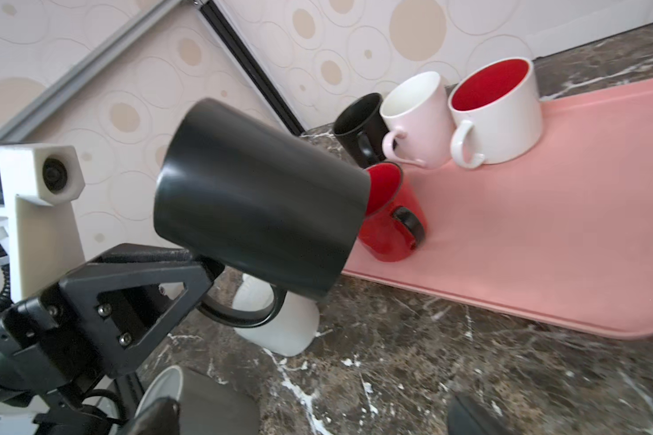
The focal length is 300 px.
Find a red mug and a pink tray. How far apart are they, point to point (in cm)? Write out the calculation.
Red mug: at (390, 236), depth ≈ 34.0 cm
Pink tray: at (559, 240), depth ≈ 27.3 cm
Offset across the image ≈ 13.7 cm
Depth offset = 34.0 - 27.3 = 6.7 cm
Distance = sqrt(offset across the image^2 + depth offset^2) = sqrt(13.7^2 + 6.7^2) = 15.3 cm
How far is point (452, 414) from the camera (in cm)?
9.3
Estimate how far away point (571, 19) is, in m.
0.42
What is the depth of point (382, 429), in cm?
27.5
